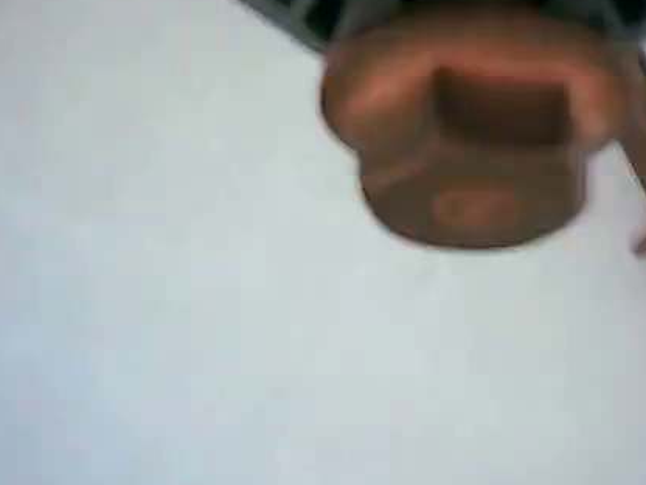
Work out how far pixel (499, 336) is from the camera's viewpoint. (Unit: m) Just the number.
0.252
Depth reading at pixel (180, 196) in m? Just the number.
0.222
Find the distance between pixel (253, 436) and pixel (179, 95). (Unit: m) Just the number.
0.115
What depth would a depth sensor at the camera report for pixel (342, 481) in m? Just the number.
0.247
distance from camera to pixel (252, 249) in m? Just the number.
0.229
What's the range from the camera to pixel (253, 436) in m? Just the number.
0.239
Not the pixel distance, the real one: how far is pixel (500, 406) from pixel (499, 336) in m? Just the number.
0.025
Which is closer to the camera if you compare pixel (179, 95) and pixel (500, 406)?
pixel (179, 95)
